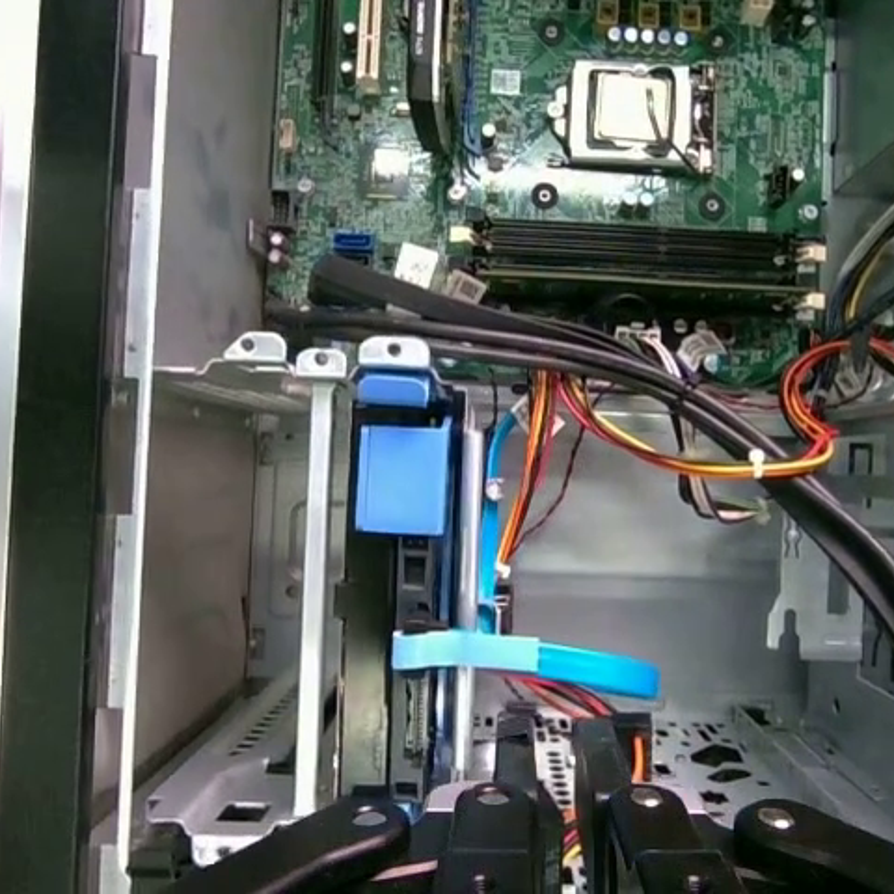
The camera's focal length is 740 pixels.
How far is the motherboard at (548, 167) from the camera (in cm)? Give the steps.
True span ≈ 24.5 cm
Edge pixels: (275, 154), (822, 181)
Span in pixels = √((822 − 275)² + (181 − 154)²) = 548 px
Distance from the camera = focal length × true span ÷ span in pixels = 740 × 24.5 ÷ 548 = 33.1 cm
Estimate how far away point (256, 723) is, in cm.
25.2
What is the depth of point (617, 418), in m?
0.341
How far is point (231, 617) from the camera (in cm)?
30.0
